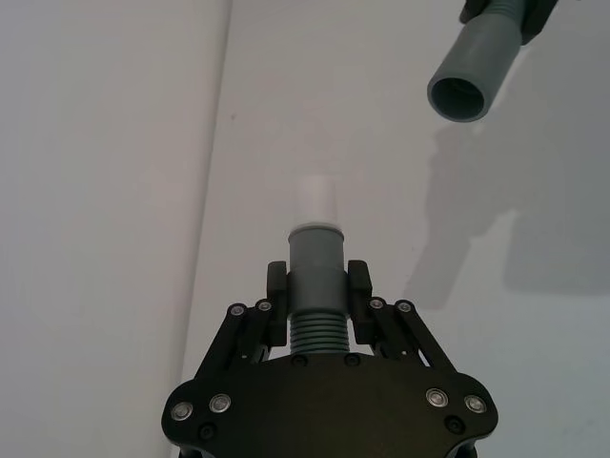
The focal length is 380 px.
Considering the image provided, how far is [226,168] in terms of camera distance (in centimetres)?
43.0

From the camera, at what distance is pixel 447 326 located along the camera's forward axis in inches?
9.42

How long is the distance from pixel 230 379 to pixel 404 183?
0.252 meters

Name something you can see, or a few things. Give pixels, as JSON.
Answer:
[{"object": "grey cuff", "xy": [314, 259]}]

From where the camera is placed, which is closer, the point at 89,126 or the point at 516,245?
the point at 516,245

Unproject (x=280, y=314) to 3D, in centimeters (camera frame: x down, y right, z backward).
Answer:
(3.2, -0.9, -14.2)

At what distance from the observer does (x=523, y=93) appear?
0.306m

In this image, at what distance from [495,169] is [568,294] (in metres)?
0.106

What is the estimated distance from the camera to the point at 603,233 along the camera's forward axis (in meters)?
0.232

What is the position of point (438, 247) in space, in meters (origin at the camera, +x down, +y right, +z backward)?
(0.012, 0.097, -0.271)

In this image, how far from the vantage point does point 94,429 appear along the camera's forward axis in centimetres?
32.4

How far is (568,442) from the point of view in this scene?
0.611 feet

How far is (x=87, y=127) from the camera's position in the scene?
0.382 meters

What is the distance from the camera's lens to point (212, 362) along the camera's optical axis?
4.50 inches

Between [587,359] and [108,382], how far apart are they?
0.369m

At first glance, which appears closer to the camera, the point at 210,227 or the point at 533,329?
the point at 533,329

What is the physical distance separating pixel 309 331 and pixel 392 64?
0.352m
